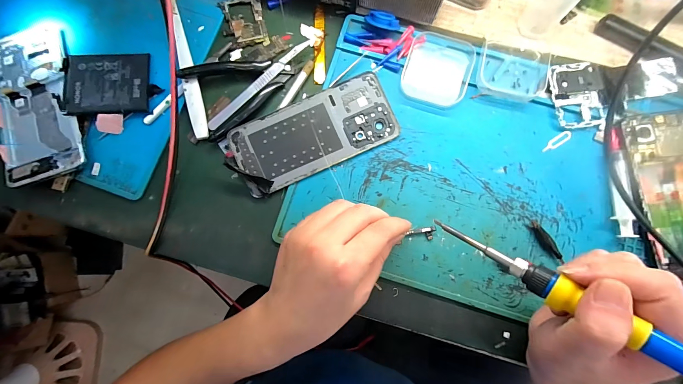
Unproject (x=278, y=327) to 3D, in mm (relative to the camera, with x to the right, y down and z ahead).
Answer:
(-47, 102, 219)

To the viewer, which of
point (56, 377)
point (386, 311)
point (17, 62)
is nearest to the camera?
point (386, 311)

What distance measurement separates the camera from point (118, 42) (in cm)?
29.7

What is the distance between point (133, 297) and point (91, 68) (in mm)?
1009

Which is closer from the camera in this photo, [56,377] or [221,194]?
[221,194]

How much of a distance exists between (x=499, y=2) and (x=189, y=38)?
329 millimetres

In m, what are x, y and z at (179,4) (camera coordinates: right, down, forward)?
(-0.169, -0.197, 0.305)

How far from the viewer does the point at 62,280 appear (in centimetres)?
91.4

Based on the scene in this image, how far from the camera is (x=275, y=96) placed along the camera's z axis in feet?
0.973

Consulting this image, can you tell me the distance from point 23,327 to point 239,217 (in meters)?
1.059

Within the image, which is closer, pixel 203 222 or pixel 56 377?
pixel 203 222

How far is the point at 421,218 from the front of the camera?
27.7cm

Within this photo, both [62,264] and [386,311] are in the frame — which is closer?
[386,311]

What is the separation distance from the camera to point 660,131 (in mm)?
269

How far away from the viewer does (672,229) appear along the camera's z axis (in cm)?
26.2

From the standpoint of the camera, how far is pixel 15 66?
0.970ft

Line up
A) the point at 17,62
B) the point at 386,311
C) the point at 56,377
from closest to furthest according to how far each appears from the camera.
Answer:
1. the point at 386,311
2. the point at 17,62
3. the point at 56,377

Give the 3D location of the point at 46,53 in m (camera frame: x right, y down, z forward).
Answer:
(-0.302, -0.142, 0.299)

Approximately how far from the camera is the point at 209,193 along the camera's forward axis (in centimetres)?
28.5

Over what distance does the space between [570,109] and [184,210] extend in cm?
38.7

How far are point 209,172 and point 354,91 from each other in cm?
16.4

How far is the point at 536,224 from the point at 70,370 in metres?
1.305

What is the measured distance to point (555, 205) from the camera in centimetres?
27.7
